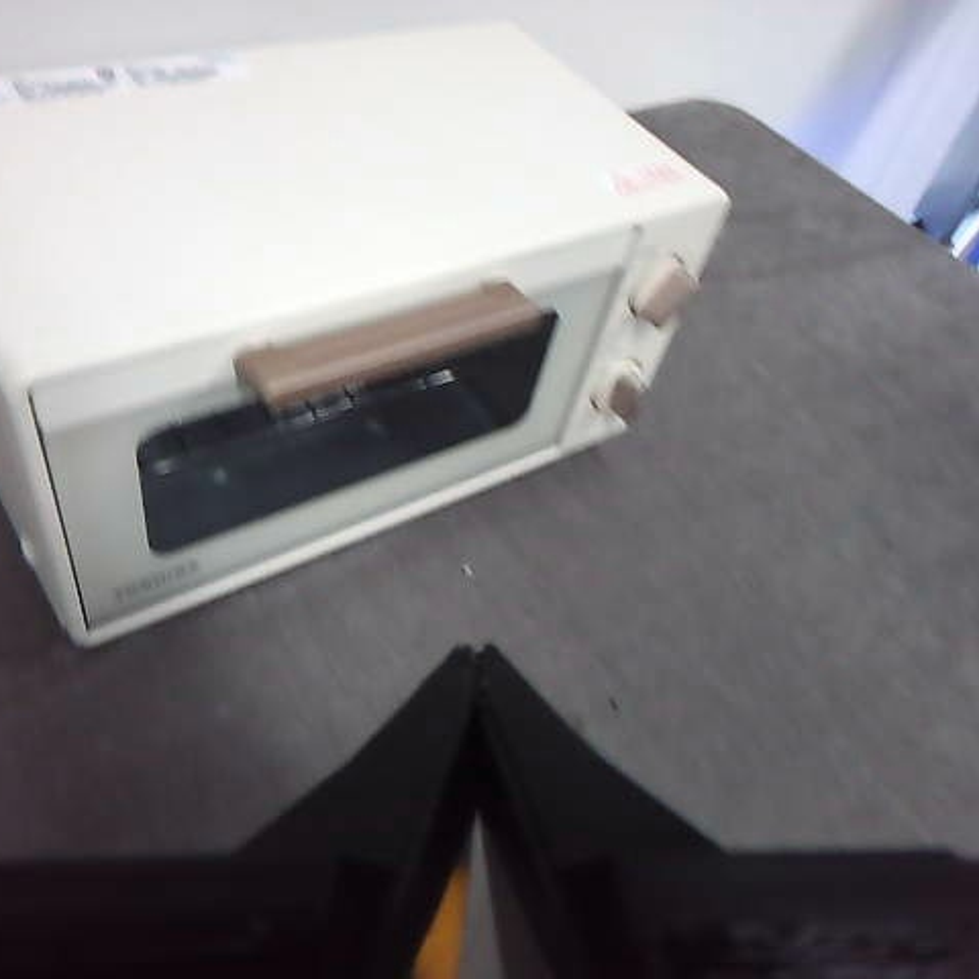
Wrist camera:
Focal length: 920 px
Lining my fingers up with the handle at (425, 335) takes a sideways move of 2.2 centimetres to the left.
The handle at (425, 335) lies ahead of the gripper tips, along the gripper axis, by 28.1 centimetres.
